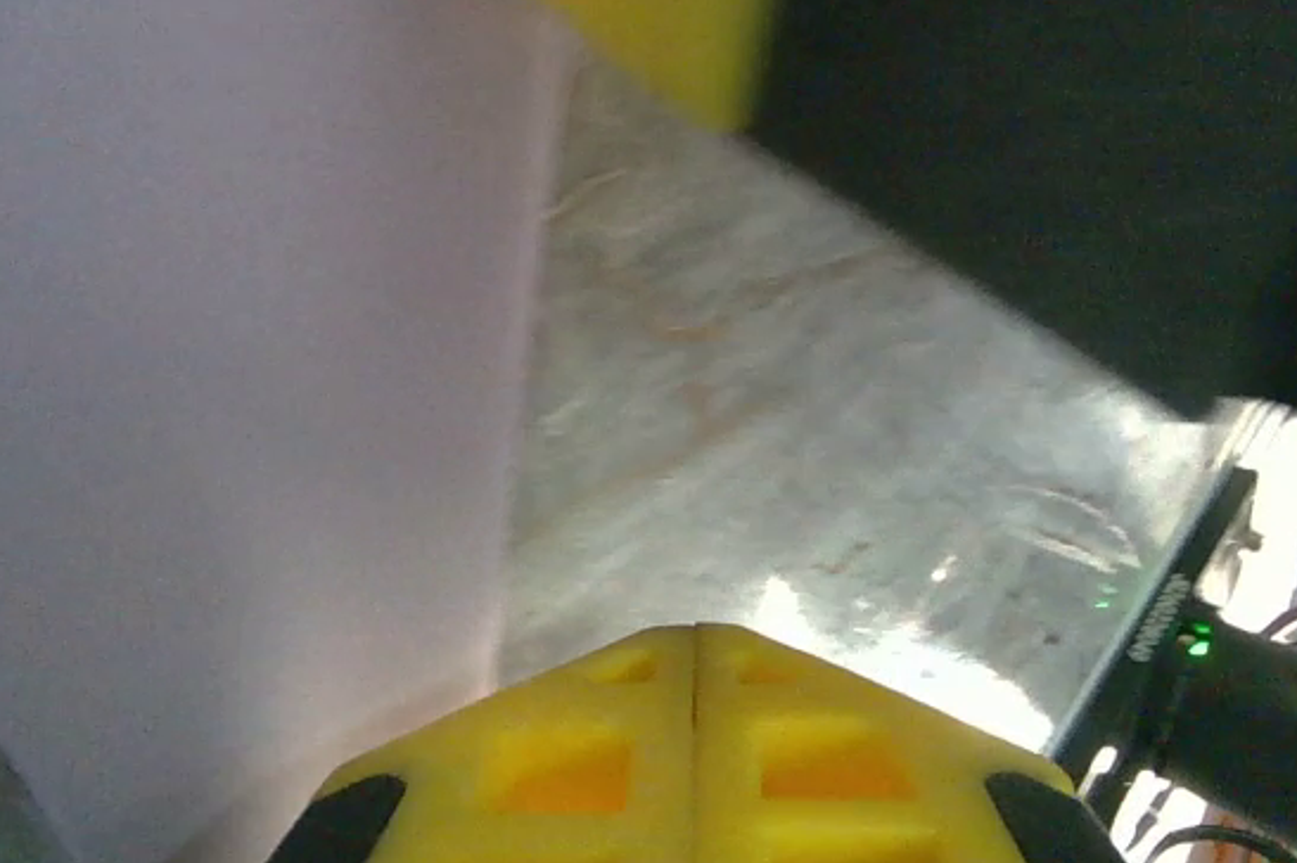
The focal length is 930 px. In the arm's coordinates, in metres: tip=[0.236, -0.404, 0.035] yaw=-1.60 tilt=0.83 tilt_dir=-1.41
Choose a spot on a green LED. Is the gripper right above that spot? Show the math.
Green LED: at (1198, 646)
Spot straight below the gripper: (564, 602)
Error right in the image ≈ 0.266 m
Error up in the image ≈ -0.143 m
Image right, in the arm's axes = (cos(yaw), sin(yaw)) = (cos(-1.60), sin(-1.60)) = (-0.029, -1.000)
Image up, in the arm's axes = (-sin(yaw), cos(yaw)) = (1.000, -0.029)
Move = error right * image right + error up * image up = 0.266 * (-0.029, -1.000) + (-0.143) * (1.000, -0.029) = (-0.151, -0.262) m
Goal = tip + move = (0.236, -0.404) + (-0.151, -0.262) = (0.085, -0.666) m
Length of the move = sqrt((-0.151)^2 + (-0.262)^2) = 0.302 m
Lined up (within 0.02 m)? 0.302 >= 0.02, so no
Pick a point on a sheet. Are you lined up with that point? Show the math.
Sheet: at (214, 352)
Spot straight below the gripper: (564, 602)
Error right in the image ≈ -0.033 m
Error up in the image ≈ 0.038 m
Image right, in the arm's axes = (cos(yaw), sin(yaw)) = (cos(-1.60), sin(-1.60)) = (-0.029, -1.000)
Image up, in the arm's axes = (-sin(yaw), cos(yaw)) = (1.000, -0.029)
Move = error right * image right + error up * image up = -0.033 * (-0.029, -1.000) + 0.038 * (1.000, -0.029) = (0.039, 0.032) m
Goal = tip + move = (0.236, -0.404) + (0.039, 0.032) = (0.275, -0.372) m
Length of the move = sqrt(0.039^2 + 0.032^2) = 0.050 m
Lined up (within 0.02 m)? 0.050 >= 0.02, so no
